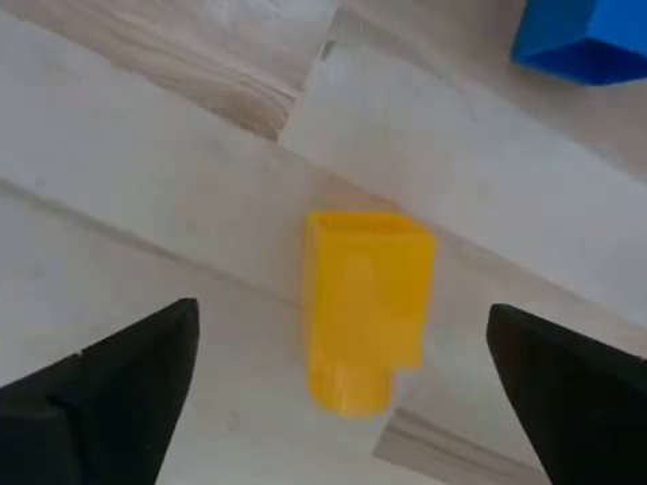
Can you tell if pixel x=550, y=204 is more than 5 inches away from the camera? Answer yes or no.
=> yes
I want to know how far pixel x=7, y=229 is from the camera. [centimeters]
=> about 12.7 centimeters
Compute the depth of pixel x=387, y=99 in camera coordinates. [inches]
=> about 5.3 inches
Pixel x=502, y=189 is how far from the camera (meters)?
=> about 0.147 meters
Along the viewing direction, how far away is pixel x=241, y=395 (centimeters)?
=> about 15.1 centimeters
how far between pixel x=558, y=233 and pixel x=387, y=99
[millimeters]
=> about 76 millimeters
